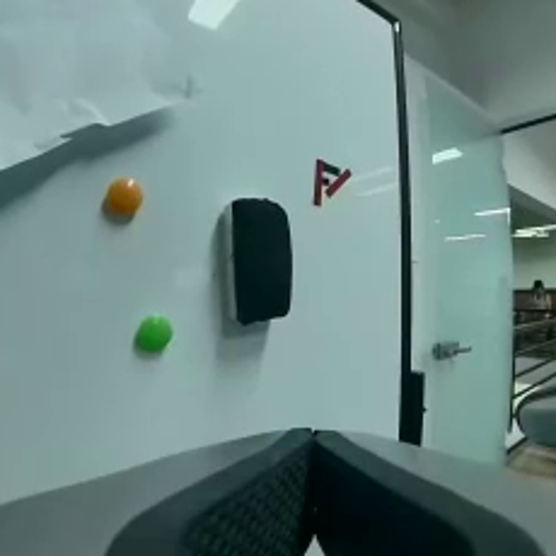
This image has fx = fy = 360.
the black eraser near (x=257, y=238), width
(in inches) Looks like 2.3 in.
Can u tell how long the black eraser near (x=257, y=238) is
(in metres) Best guess, 0.115 m.
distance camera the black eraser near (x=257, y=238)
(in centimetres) The depth is 33.5 cm.
